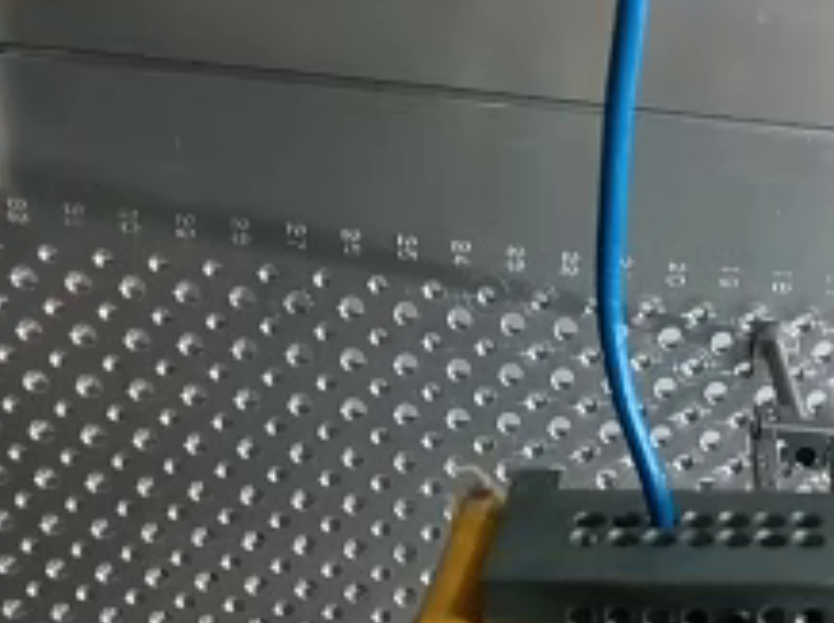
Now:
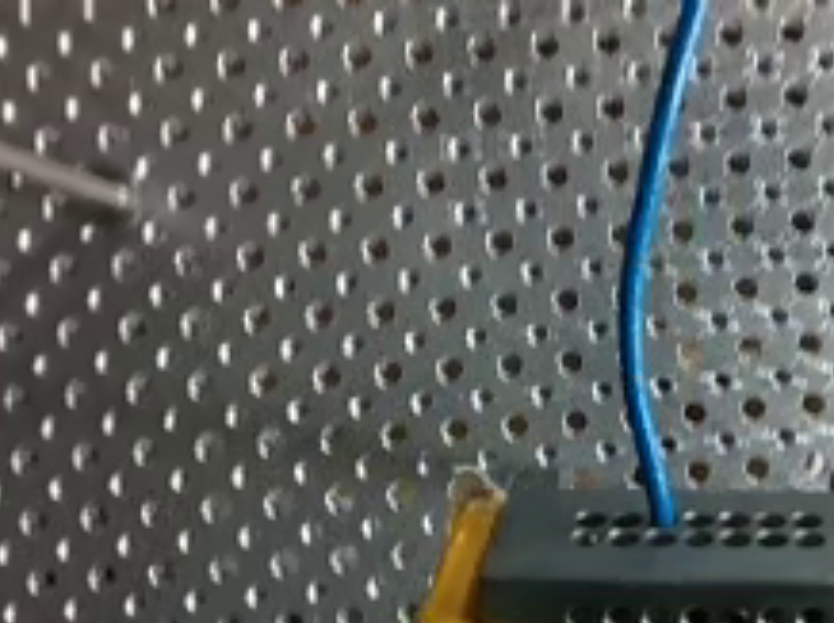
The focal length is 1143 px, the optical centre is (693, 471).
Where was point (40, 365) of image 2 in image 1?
out of view
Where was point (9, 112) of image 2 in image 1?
out of view
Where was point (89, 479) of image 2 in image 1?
out of view
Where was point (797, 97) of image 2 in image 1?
out of view
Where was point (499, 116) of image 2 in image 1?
out of view
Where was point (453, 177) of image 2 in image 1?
out of view
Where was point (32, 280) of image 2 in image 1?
out of view
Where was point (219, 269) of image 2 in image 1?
out of view
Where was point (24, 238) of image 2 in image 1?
out of view
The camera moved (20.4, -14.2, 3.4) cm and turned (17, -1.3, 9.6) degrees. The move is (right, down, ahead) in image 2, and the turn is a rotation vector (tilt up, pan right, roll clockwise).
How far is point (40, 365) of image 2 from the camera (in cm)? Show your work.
Same point in image 1: out of view, so can't triangulate
Depth ≈ 37.7 cm
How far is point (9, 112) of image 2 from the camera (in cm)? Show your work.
Same point in image 1: out of view, so can't triangulate
Depth ≈ 36.7 cm
